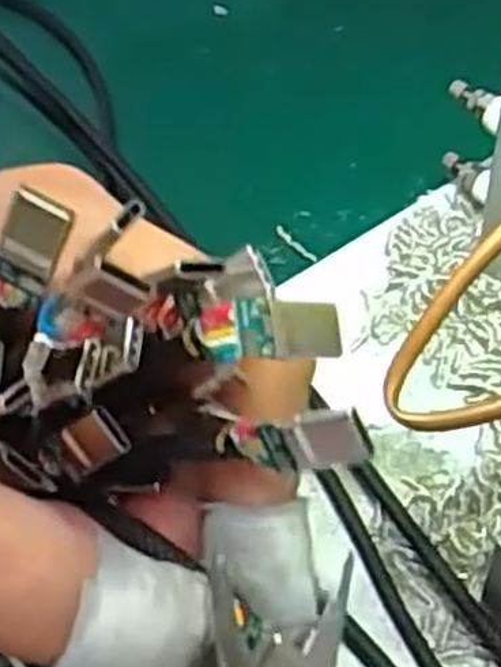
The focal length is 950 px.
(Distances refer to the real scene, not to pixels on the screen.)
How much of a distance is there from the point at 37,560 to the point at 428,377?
0.164 m

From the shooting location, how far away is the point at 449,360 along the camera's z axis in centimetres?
27.0

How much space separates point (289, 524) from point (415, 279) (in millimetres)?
164

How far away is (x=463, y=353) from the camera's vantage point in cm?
27.1

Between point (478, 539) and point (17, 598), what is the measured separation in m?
0.135

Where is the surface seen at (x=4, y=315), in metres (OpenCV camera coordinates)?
(-0.035, -0.002, 0.138)

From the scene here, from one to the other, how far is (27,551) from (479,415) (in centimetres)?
8.6

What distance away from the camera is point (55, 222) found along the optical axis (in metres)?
0.124

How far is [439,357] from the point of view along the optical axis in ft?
0.887

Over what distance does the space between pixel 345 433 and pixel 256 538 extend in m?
0.024

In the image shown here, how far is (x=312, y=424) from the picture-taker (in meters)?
0.122

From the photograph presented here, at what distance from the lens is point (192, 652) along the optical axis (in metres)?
0.130

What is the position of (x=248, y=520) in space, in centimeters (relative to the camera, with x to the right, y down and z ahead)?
(0.0, 2.7, 13.6)

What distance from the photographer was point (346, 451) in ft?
0.403

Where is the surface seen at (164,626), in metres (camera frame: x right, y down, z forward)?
(-0.012, 0.040, 0.129)

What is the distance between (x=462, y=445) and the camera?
251 mm

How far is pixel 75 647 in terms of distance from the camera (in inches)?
4.95
